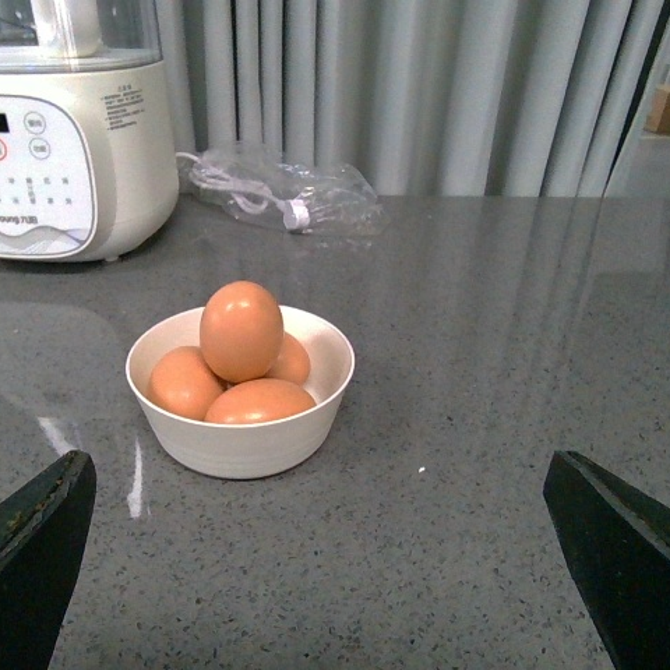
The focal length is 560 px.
Prompt: How far forward is the round white bowl @ 237,450, measured from the fingertips along where the gripper points? Reply in plain English.
Response: About 0.121 m, forward only.

Prompt: How far should the hand move laterally to line up with the round white bowl @ 237,450? Reply in plain English.
Response: Estimate: 0.021 m to the left.

Prompt: The smooth brown egg @ 240,328: left or right of the hand? Reply in plain English.
Response: My answer: left.

Prompt: Along the approach direction, how far must the gripper still advance to reach the smooth brown egg @ 240,328? Reply in plain English.
Response: Estimated 0.159 m.

